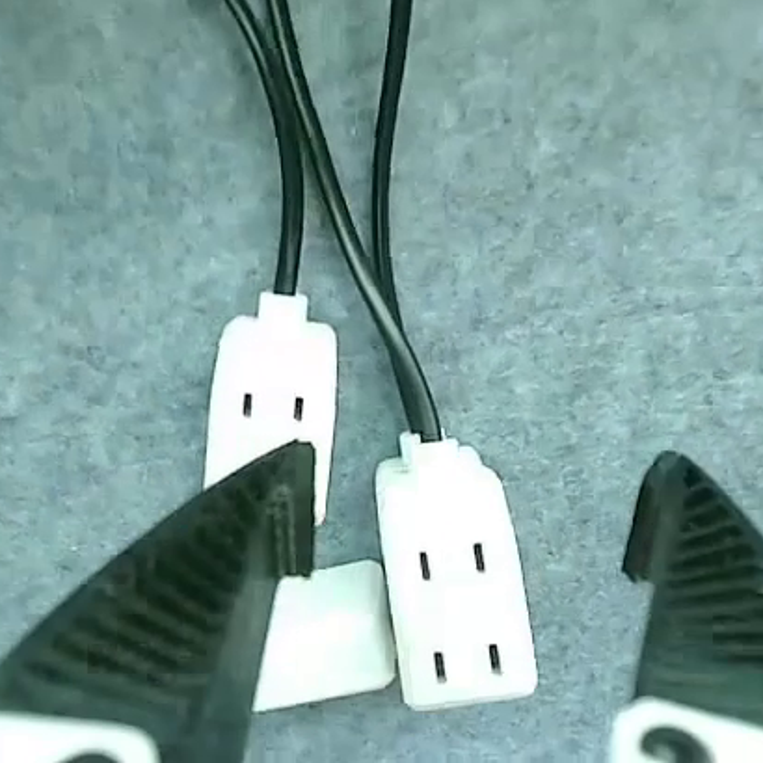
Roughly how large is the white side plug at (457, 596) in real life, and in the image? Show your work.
True size ≈ 6.0 cm
Opposite edges: (434, 441), (473, 703)
Apparent size = √((473 − 434)² + (703 − 441)²) = 265 px
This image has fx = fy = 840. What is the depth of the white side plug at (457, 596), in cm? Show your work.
Depth = focal length × true size ÷ apparent size = 840 × 6.0 ÷ 265 = 19.0 cm
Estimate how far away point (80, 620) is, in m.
0.088
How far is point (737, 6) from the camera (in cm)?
20.6
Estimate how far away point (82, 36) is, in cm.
20.2
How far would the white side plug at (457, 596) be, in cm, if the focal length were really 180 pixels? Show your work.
Depth = focal length × true size ÷ apparent size = 180 × 6.0 ÷ 265 = 4.1 cm
